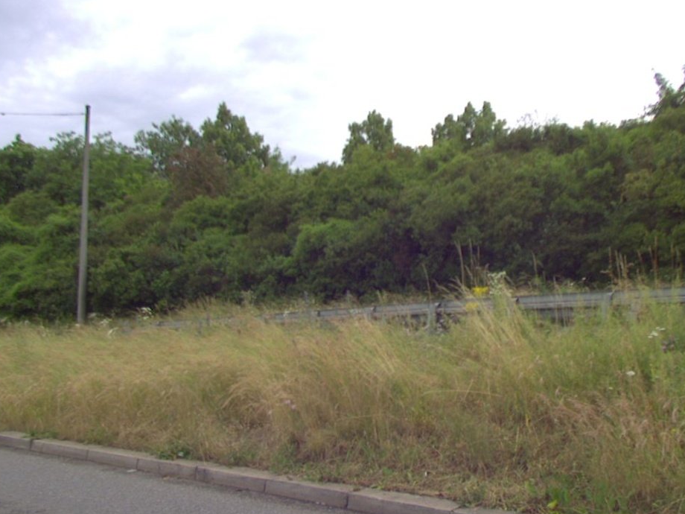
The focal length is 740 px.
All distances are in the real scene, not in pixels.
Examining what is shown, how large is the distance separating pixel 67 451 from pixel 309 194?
27168 mm

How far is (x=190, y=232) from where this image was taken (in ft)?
125

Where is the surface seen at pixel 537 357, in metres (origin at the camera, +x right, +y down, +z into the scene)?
(1.90, 0.95, 7.13)

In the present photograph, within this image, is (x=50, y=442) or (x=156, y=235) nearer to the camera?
(x=50, y=442)

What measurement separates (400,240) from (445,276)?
2.26 metres

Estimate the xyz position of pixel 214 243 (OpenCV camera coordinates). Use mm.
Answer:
(-6115, -576, 35869)

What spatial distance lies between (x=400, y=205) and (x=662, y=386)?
2266 cm

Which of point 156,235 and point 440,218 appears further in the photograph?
point 156,235

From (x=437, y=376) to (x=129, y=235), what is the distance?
37.1 m

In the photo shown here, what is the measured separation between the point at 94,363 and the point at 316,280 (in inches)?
784

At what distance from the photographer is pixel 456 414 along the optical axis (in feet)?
22.9

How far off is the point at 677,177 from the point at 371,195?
13886 mm

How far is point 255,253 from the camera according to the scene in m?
33.7

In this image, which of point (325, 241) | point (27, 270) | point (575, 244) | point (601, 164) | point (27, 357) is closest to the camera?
point (27, 357)

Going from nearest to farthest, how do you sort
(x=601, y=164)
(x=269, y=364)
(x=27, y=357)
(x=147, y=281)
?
(x=269, y=364) → (x=27, y=357) → (x=601, y=164) → (x=147, y=281)

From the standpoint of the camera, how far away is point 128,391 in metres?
9.80

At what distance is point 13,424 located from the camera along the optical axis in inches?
413

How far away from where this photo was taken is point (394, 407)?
23.3 ft

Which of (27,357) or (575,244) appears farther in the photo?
(575,244)

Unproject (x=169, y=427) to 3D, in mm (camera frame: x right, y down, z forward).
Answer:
(-2030, 1950, 8635)

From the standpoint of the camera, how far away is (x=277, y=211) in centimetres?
3551

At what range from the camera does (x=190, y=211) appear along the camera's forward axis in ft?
126

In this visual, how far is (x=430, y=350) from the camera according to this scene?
28.9 feet
